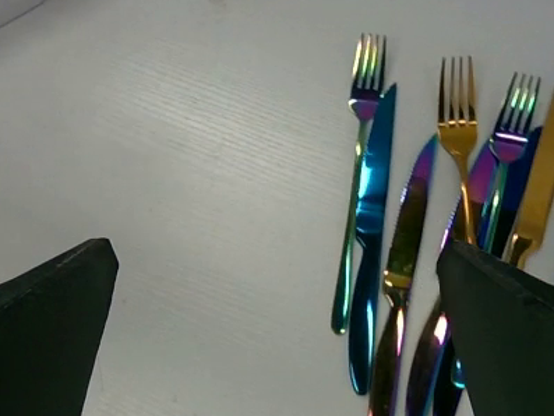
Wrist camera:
[request] If the gold knife at (536, 204) were nudged slightly to the right from the camera's view, would the gold knife at (536, 204) and the blue knife at (378, 152) end up closer together or further apart?
A) further apart
B) closer together
[reply] A
[request] Is it wrong to say the gold knife at (536, 204) isn't to the left of the blue knife at (378, 152)?
A) yes
B) no
[reply] B
